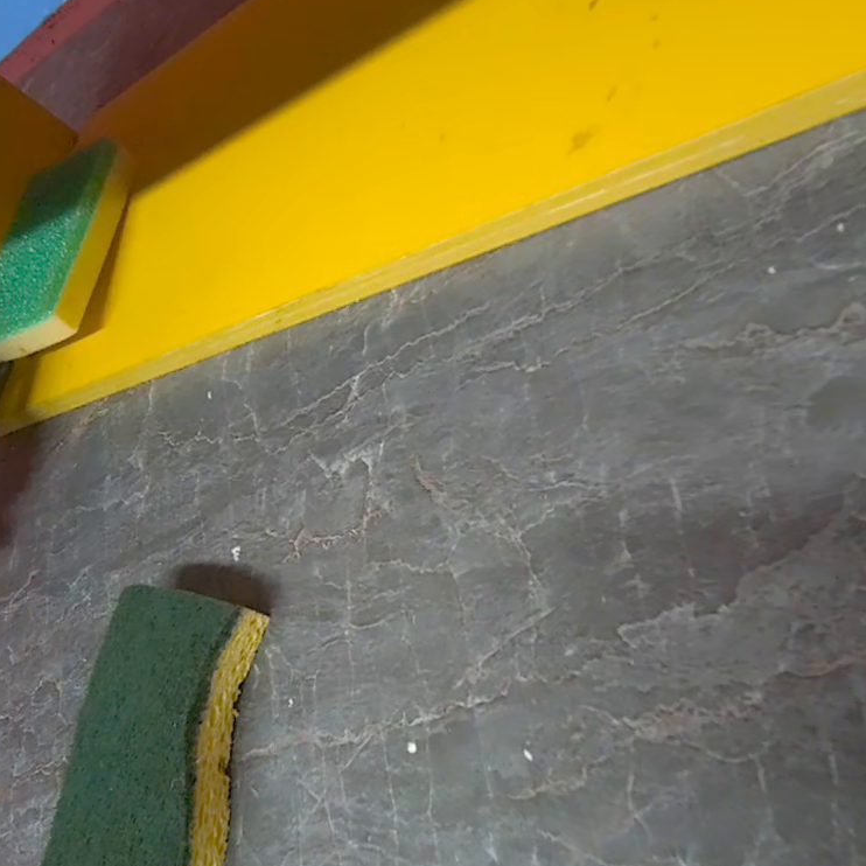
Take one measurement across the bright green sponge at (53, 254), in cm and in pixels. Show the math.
True span ≈ 12.4 cm
Endpoints: (3, 362), (107, 140)
Span in pixels = √((107 - 3)² + (362 - 140)²) = 245 px
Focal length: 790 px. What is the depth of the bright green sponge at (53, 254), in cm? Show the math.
Distance from the camera = focal length × true span / span in pixels = 790 × 12.4 / 245 = 40.0 cm
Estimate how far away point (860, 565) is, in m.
0.175
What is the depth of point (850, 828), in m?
0.161
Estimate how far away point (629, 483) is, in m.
0.214
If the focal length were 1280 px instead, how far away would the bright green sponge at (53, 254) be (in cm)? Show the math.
Distance from the camera = focal length × true span / span in pixels = 1280 × 12.4 / 245 = 64.8 cm
